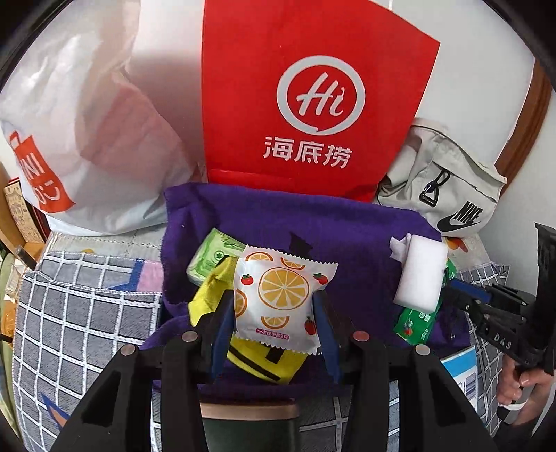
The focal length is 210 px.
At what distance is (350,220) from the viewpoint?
0.270 metres

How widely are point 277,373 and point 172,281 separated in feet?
0.376

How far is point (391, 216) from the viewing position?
0.881 ft

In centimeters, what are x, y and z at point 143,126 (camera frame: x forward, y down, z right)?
(14.9, -10.6, -12.1)

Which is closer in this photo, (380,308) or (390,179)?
(380,308)

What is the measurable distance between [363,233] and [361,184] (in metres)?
0.066

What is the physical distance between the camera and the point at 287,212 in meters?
0.255

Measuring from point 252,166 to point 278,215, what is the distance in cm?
6.6

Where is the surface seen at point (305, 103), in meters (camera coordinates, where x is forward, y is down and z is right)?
(0.168, -0.128, 0.029)

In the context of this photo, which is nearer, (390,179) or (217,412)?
(217,412)

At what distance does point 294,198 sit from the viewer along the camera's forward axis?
0.249 metres

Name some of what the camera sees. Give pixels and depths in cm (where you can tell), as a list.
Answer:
- red paper bag [312, 104]: 16.8 cm
- white plastic bag [87, 138]
- block [420, 274]: 18.9 cm
- green tissue pack [215, 253]: 19.0 cm
- purple towel [347, 236]: 26.5 cm
- blue-white box [462, 372]

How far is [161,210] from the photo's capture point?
0.692 ft

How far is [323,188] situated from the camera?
25.4 centimetres

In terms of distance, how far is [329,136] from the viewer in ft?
0.645

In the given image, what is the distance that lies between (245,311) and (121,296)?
0.157 meters

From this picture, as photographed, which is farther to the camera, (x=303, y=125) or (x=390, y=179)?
(x=390, y=179)

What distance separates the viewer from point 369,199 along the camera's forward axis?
0.275 m
